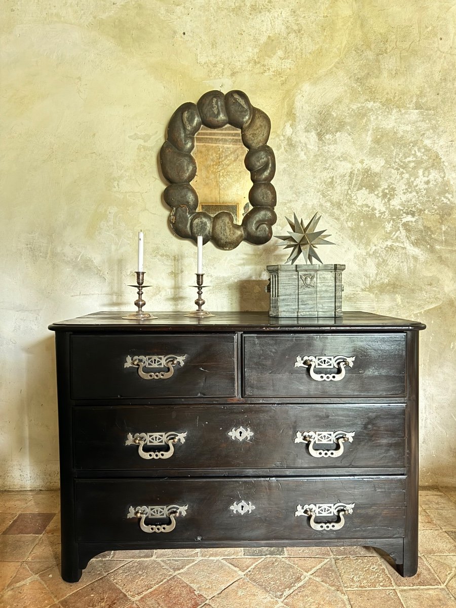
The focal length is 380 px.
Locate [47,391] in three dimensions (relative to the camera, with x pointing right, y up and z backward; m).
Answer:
(-1.14, -0.55, -2.40)

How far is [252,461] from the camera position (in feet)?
5.30

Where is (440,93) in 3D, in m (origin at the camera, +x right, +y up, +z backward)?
(1.33, 1.32, -2.38)

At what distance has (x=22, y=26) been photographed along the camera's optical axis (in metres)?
2.33

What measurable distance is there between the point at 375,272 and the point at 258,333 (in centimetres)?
118

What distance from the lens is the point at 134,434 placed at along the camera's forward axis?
5.26 ft

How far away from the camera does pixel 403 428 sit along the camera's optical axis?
5.29ft

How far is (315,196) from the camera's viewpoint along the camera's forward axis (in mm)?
2385

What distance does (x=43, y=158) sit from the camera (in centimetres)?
236

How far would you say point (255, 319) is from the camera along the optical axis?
1830mm

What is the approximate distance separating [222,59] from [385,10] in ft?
3.48

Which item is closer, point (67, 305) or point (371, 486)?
point (371, 486)

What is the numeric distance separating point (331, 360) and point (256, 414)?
389 mm

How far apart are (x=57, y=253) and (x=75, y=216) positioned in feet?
0.84

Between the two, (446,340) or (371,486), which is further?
(446,340)

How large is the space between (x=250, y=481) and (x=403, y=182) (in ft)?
6.48

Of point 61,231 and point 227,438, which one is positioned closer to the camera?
point 227,438

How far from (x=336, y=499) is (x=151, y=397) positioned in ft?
2.93

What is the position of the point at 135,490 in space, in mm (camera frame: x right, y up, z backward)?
(-391, -790, -1611)

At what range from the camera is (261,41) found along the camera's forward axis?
2.35m

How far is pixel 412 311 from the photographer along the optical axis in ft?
7.89
